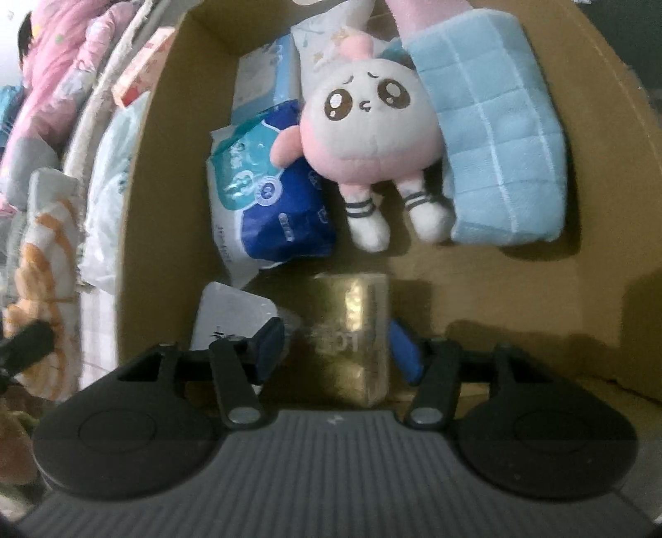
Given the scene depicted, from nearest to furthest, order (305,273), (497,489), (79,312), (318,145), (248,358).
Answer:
1. (497,489)
2. (248,358)
3. (318,145)
4. (305,273)
5. (79,312)

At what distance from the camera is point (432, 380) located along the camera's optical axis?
70mm

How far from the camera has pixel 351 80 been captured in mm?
152

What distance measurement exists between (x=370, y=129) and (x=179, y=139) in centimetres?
16.5

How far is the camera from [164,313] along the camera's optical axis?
0.594 feet

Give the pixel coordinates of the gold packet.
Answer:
(352, 335)

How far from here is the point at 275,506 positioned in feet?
0.114

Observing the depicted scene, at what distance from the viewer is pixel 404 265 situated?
7.82 inches

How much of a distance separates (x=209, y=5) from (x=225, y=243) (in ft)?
0.858

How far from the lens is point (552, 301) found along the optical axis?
15.7 cm

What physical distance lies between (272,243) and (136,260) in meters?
0.093

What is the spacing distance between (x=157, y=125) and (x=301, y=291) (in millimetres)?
175

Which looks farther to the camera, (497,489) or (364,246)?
(364,246)

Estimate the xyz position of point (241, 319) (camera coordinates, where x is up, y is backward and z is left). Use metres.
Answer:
(-0.039, -0.177, 0.058)

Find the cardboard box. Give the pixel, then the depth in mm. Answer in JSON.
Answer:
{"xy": [495, 297], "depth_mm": 174}

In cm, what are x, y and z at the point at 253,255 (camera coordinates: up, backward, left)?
(-0.1, -20.3, 5.7)

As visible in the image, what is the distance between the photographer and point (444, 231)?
181 millimetres

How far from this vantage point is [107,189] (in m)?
0.211

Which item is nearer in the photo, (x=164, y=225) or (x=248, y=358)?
(x=248, y=358)
